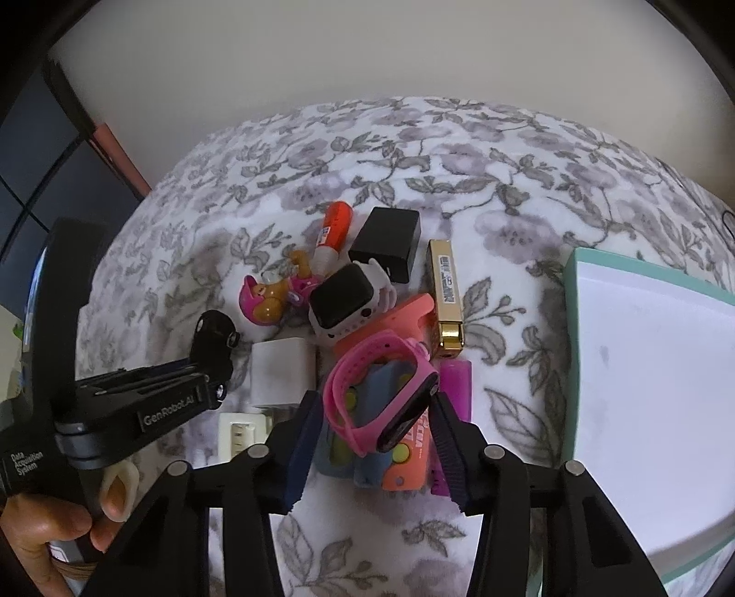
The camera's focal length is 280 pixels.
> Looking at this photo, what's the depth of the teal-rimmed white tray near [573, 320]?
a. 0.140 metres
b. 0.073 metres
a. 0.140 metres
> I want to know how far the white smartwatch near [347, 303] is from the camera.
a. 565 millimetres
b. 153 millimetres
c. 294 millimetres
b. 153 millimetres
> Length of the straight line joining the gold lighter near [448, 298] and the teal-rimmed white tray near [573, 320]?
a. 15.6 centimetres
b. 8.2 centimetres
b. 8.2 centimetres
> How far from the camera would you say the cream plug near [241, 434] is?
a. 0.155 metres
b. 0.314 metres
a. 0.155 metres
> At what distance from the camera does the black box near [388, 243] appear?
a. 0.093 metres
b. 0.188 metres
b. 0.188 metres
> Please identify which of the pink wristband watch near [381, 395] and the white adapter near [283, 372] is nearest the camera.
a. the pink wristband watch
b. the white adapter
a. the pink wristband watch
